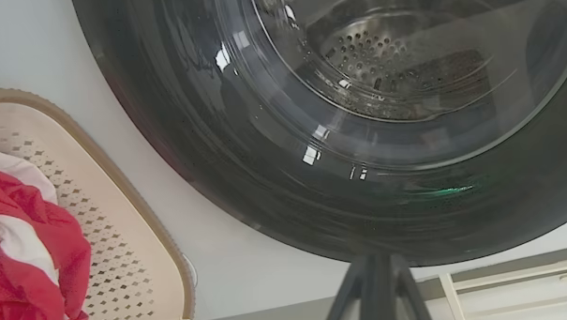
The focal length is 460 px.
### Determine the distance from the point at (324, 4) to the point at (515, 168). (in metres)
~0.236 metres

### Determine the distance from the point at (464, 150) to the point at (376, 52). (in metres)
~0.130 metres

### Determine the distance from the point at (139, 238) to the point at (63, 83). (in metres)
~0.170 metres

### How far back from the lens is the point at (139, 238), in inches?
About 20.9 inches.

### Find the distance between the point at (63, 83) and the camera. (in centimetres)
The point at (63, 83) sits about 47.9 centimetres away.

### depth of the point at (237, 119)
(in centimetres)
Approximately 46.4 centimetres.

